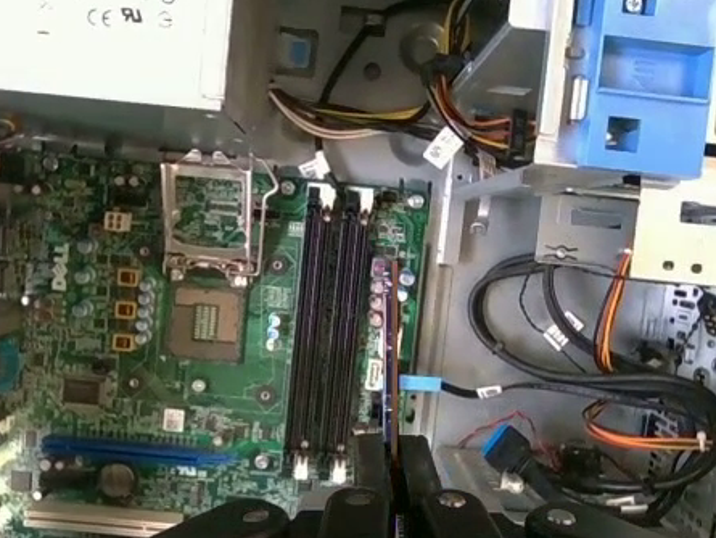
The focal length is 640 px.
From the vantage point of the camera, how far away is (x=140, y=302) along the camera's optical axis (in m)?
0.346

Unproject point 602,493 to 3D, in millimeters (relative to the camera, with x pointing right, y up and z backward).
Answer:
(120, -110, -309)

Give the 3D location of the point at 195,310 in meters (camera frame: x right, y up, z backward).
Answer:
(-0.091, -0.023, -0.355)

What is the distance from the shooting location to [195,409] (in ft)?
1.181

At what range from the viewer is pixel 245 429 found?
0.362m

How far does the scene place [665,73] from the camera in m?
0.212

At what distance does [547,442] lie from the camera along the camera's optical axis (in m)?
0.379

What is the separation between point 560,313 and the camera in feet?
1.133

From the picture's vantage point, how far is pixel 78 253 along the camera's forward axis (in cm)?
35.1

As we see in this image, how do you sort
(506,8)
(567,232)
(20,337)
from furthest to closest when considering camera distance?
(20,337), (567,232), (506,8)

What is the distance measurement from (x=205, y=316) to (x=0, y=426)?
0.134 m

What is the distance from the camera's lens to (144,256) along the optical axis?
13.88 inches

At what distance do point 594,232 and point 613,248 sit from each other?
1.3 cm

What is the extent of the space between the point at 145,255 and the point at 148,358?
58 millimetres

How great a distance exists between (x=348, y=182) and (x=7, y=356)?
0.700 feet

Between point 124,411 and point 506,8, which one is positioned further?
point 124,411

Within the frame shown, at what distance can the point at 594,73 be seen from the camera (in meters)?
0.205

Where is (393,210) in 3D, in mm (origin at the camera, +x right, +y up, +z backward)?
(20, 33, -358)

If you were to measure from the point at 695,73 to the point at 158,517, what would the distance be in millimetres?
336

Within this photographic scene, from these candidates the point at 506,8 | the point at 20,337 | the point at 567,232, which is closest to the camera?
the point at 506,8

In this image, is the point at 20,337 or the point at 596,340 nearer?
the point at 596,340

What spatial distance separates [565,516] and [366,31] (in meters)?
0.306

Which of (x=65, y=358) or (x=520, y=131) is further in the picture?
(x=65, y=358)
